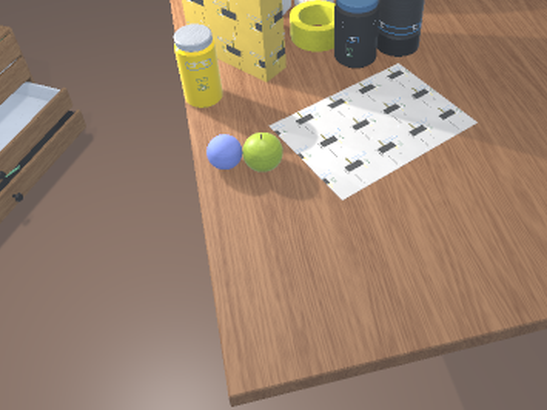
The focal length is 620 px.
The z-distance from the camera to the spot at pixel 211,90 is 109 cm.
From where the picture was taken, the spot at pixel 392,91 is about 112 cm away.
From the viewpoint of this photo, the spot at pixel 318,2 is 124 cm away.
Going straight from the jar at 356,25 to the spot at pixel 268,168 covers 32 cm.
The depth of the jar at 356,25 is 109 cm.
Ranking the spot at pixel 268,168 and the spot at pixel 245,50 by depth, the farther comes out as the spot at pixel 245,50.
